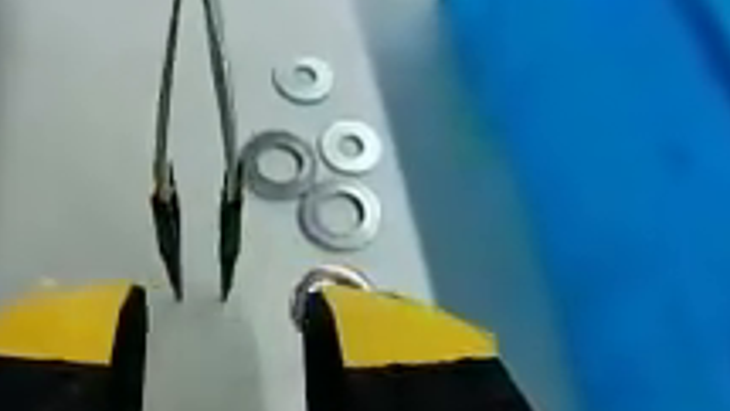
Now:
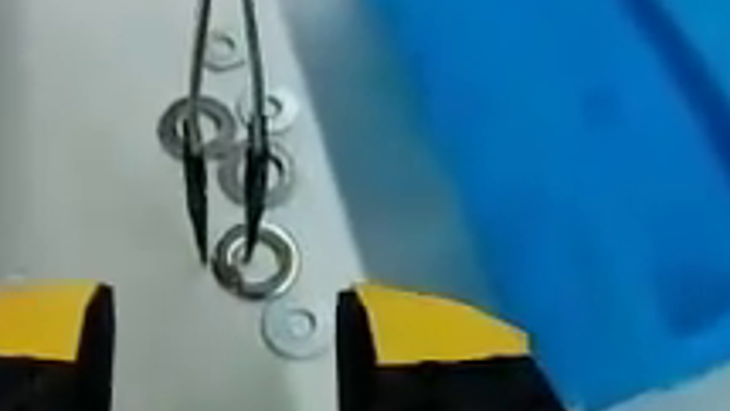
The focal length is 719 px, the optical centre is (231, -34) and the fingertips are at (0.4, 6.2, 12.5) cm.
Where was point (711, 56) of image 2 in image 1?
out of view
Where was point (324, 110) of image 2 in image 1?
[407, 154]
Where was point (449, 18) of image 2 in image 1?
[548, 72]
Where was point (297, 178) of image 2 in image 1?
[377, 222]
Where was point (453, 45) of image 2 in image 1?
[549, 100]
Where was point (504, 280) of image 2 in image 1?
[581, 339]
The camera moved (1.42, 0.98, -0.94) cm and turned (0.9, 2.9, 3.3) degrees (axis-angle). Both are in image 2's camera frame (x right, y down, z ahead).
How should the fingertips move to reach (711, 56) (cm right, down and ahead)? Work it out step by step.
Match in image 1: out of view, so can't triangulate
Depth ≈ 19.6 cm
Right of the camera ≈ 15.7 cm
Down from the camera ≈ 2.9 cm
From the fingertips = (right, down, depth) − fingertips = (15.7, 2.9, 19.6) − (0.4, 6.2, 12.5) = (15.3, -3.3, 7.1) cm
Would the fingertips close on that exact spot? no
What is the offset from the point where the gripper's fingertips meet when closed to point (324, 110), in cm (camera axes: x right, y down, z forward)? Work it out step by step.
Match in image 1: (407, 154)
Lens distortion: too large to triangulate
Depth ≈ 18.7 cm
Right of the camera = (x − centre x) × depth ÷ focal length = (324 − 231) × 18.7 ÷ 719 = 2.4 cm
Down from the camera = (y − centre y) × depth ÷ focal length = (110 − (-34)) × 18.7 ÷ 719 = 3.7 cm
From the fingertips = (right, down, depth) − fingertips = (2.4, 3.7, 18.7) − (0.4, 6.2, 12.5) = (2.0, -2.5, 6.2) cm
Would the fingertips close on that exact spot? no
